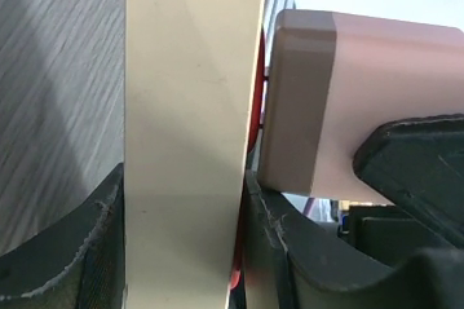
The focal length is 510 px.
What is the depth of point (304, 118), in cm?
11.0
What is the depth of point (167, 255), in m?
0.126
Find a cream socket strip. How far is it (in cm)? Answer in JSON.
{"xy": [193, 60], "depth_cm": 10.5}
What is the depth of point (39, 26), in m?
0.153
